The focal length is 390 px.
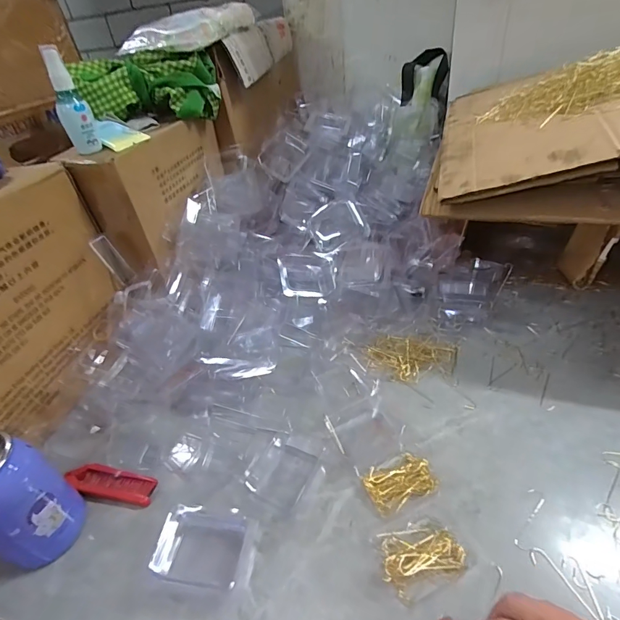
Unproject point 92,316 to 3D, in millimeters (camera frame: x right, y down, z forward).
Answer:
(-314, 9, 564)

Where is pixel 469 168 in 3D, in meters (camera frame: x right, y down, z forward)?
(0.199, -0.177, 0.489)

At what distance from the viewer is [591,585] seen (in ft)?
1.05

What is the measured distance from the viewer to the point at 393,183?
0.73m

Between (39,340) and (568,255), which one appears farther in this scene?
(568,255)

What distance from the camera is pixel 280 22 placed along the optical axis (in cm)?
82.3

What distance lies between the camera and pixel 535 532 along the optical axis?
0.35m

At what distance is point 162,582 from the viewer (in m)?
0.36

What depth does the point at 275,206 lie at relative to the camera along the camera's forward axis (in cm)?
70.2

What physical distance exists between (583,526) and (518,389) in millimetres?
162

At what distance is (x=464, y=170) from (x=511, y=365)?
26.0 centimetres

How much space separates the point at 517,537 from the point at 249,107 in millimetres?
784

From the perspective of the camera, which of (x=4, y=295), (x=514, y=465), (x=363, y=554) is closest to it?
(x=363, y=554)

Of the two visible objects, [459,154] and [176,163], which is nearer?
[459,154]

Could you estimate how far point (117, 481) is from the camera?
0.44 meters

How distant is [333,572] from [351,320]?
330 mm

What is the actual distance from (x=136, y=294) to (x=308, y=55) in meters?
0.76

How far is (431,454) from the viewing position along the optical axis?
1.393 ft

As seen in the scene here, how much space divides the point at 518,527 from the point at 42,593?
449 mm

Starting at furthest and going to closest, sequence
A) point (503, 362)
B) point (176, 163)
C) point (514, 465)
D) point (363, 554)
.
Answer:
1. point (176, 163)
2. point (503, 362)
3. point (514, 465)
4. point (363, 554)

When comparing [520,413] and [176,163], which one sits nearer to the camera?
[520,413]

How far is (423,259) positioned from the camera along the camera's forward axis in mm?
617

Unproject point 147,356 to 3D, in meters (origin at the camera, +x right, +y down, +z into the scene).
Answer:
(-0.223, 0.064, 0.538)
